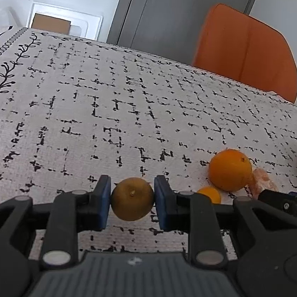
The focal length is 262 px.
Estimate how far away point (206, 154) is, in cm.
26.6
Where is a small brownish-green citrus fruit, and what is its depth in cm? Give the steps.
Pixel: (132, 198)
Edge pixels: (132, 177), (132, 221)
Size in the image = 221 - 177 = 44 px
True size ≈ 2.2 cm
Depth = focal length · true size / size in the image = 262 · 2.2 / 44 = 13.1 cm
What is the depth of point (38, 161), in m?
0.185
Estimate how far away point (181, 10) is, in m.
1.583
